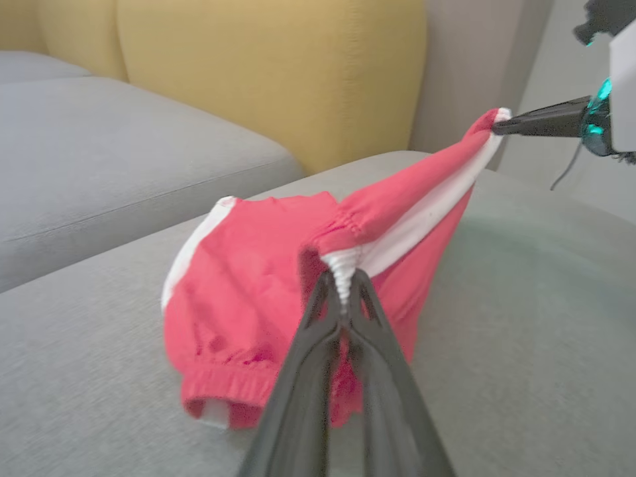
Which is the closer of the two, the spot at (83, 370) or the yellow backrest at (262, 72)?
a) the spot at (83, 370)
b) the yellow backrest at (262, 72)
a
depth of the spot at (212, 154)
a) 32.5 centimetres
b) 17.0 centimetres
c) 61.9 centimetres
c
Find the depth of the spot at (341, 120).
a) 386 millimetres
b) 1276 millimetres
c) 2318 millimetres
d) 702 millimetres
d
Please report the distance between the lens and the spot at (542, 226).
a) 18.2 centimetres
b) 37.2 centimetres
b
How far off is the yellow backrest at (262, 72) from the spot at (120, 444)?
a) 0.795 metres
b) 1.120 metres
a
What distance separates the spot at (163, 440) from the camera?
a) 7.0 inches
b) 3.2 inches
a
